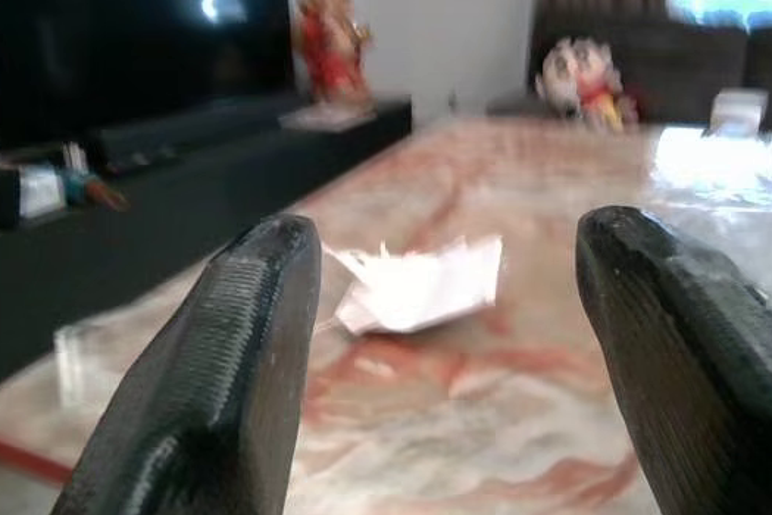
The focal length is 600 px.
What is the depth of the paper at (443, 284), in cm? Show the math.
Real size ≈ 9.8 cm
Edge pixels: (347, 290), (497, 281)
Size in the image = √((497 - 347)² + (290 - 281)²) = 150 px
Depth = focal length · real size / size in the image = 600 · 9.8 / 150 = 39.2 cm
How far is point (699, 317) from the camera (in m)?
0.064
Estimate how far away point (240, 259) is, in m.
0.076
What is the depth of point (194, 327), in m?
0.064
